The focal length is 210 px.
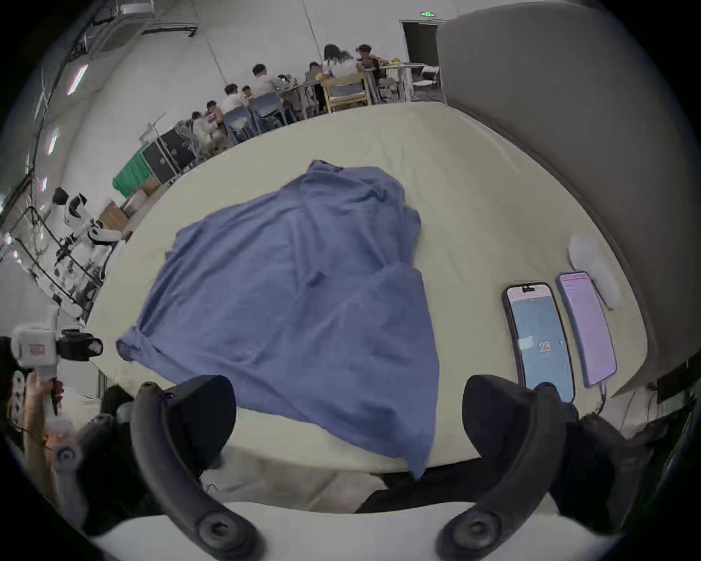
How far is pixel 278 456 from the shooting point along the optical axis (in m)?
0.173

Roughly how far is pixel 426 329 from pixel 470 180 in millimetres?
340

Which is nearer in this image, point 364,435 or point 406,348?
point 364,435

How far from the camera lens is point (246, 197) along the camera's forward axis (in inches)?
20.38

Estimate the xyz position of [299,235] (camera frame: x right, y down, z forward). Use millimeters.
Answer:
(-89, -80, 359)

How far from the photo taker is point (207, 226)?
48.3 centimetres

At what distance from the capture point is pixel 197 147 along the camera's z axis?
8.514 ft

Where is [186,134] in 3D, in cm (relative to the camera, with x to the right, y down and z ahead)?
(-279.3, -249.7, 228.9)

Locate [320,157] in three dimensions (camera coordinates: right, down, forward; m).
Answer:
(-0.090, -0.370, 0.562)

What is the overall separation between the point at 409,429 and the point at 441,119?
953 millimetres

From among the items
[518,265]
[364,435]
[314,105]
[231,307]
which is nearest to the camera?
[364,435]

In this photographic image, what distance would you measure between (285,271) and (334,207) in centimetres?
14.9

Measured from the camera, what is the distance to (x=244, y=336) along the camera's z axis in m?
0.264

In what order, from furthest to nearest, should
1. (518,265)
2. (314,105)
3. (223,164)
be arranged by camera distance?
(314,105)
(223,164)
(518,265)

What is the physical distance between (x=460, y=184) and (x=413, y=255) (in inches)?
8.60

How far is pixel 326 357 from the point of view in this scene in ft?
0.727

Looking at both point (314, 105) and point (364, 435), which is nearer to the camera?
point (364, 435)

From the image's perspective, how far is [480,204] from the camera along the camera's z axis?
0.319 meters

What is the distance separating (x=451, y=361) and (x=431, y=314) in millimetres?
60

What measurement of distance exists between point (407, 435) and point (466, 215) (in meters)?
0.328

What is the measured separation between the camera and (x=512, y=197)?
1.031 ft

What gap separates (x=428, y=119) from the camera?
0.638 meters

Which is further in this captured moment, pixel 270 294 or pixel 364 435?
pixel 270 294
